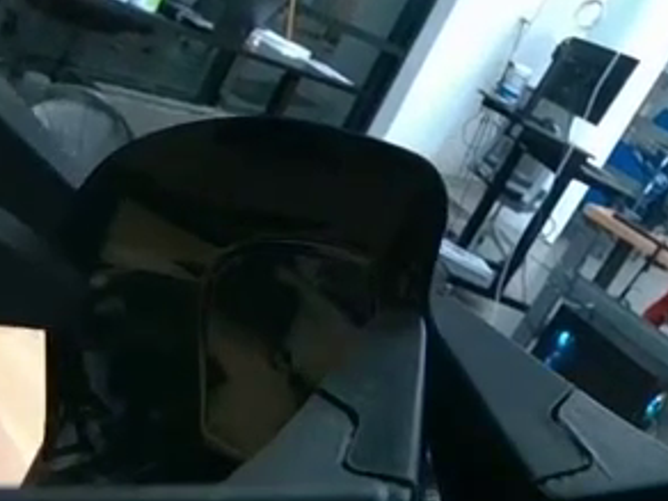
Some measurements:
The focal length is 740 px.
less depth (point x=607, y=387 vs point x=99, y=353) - Point x=99, y=353
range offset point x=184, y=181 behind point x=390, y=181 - 2.2 cm
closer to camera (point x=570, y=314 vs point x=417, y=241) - Point x=417, y=241
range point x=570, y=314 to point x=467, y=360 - 292.7 cm
